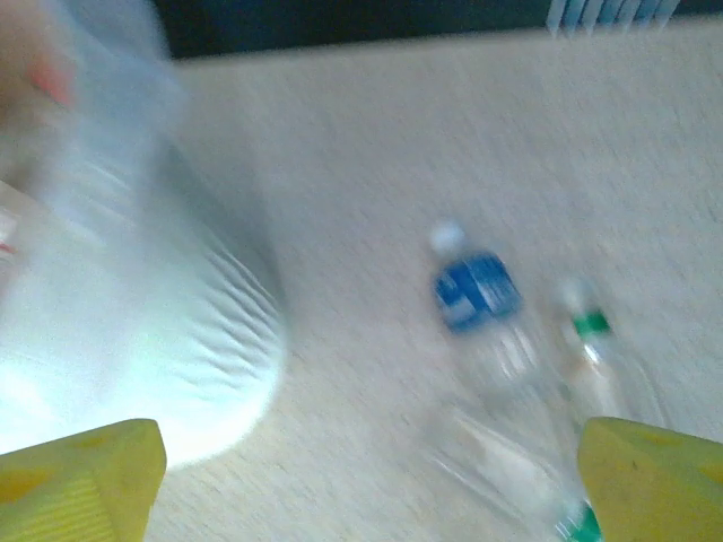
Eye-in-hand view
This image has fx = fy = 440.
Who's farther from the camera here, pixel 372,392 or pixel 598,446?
pixel 372,392
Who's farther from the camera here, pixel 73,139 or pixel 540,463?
pixel 540,463
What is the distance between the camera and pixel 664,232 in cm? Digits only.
39.7
